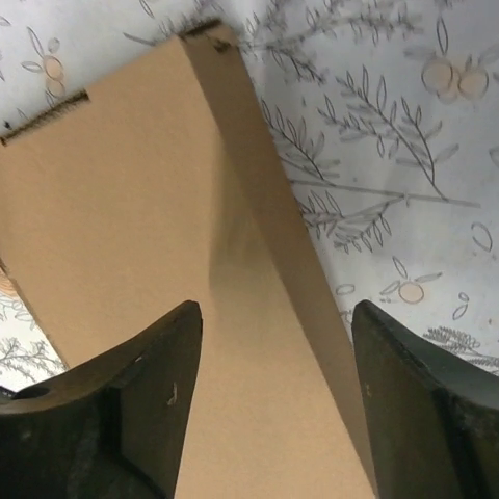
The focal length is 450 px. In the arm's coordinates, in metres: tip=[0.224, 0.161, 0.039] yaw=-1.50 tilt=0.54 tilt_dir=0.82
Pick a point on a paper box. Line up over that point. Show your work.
Paper box: at (129, 203)
Going straight down, the gripper lands at: (283, 300)
Gap right in the picture ≈ -0.056 m
Gap up in the picture ≈ 0.029 m
Picture right, in the arm's axes = (cos(yaw), sin(yaw)) = (cos(-1.50), sin(-1.50)) = (0.071, -0.997)
Picture up, in the arm's axes = (-sin(yaw), cos(yaw)) = (0.997, 0.071)
Move = gap right × picture right + gap up × picture up = -0.056 × (0.071, -0.997) + 0.029 × (0.997, 0.071) = (0.025, 0.058) m
Goal = tip + move = (0.224, 0.161) + (0.025, 0.058) = (0.249, 0.219) m
Distance to move = √(0.025² + 0.058²) = 0.063 m
Already lined up (within 0.02 m)? 0.063 ≥ 0.02, so no
